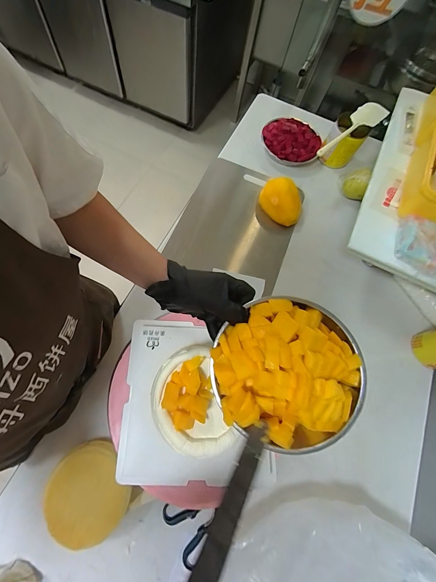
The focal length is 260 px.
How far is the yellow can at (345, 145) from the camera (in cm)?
77.7
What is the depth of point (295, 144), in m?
0.78
